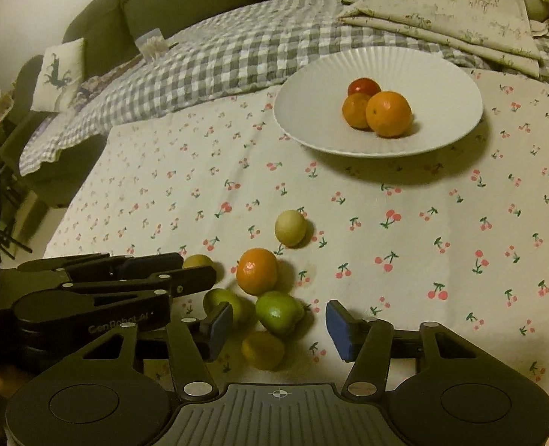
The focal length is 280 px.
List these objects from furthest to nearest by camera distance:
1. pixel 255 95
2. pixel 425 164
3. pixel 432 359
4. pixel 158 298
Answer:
pixel 255 95 > pixel 425 164 > pixel 158 298 > pixel 432 359

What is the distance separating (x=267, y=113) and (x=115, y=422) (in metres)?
0.340

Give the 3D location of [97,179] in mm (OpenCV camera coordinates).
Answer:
(-321, -84, 433)

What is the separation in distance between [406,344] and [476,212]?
0.153m

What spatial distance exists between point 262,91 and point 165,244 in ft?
0.821

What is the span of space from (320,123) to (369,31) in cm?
19.1

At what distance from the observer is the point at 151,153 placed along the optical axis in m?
0.395

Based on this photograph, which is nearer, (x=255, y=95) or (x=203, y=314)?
(x=203, y=314)

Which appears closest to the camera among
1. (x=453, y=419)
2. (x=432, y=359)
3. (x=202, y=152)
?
(x=453, y=419)

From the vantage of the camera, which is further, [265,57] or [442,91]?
[265,57]

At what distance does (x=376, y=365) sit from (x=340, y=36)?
0.399m

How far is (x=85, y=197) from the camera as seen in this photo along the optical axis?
415mm

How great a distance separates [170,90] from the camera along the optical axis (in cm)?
43.0

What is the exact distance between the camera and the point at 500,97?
21.2 centimetres

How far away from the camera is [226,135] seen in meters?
0.338

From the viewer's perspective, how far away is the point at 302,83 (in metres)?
0.293

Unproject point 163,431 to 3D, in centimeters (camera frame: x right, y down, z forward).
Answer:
(-2.2, 4.0, 4.0)

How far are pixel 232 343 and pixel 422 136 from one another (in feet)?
0.739

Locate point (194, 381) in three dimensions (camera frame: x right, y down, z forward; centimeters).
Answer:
(-2.0, 3.8, 5.8)

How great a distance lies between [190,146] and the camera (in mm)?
358

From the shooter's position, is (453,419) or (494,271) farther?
(494,271)

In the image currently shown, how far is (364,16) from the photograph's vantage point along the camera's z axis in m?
0.300

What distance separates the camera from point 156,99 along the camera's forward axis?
44.6 cm
